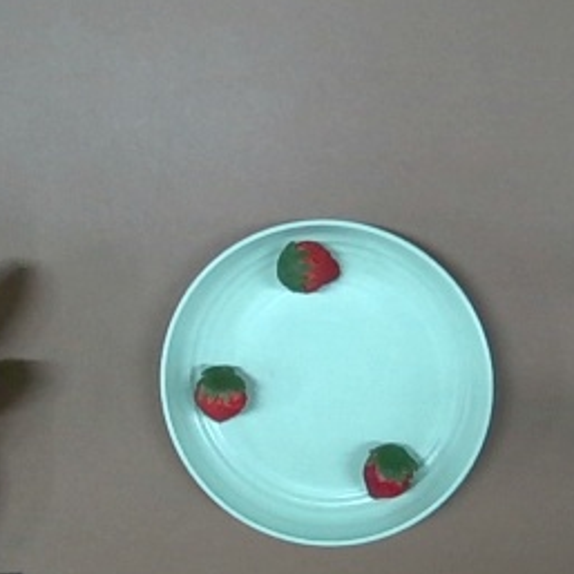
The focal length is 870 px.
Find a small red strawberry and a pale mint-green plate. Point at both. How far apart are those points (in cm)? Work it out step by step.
Small red strawberry: at (309, 266), depth ≈ 50.1 cm
Pale mint-green plate: at (371, 360), depth ≈ 53.2 cm
Gap in the image plane ≈ 6.7 cm
Depth gap = 53.2 − 50.1 = 3.1 cm
Distance = √(gap in the image plane² + depth gap²) = √(6.7² + 3.1²) = 7.4 cm
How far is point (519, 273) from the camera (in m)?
0.519
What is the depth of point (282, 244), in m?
0.519
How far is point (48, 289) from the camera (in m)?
0.548
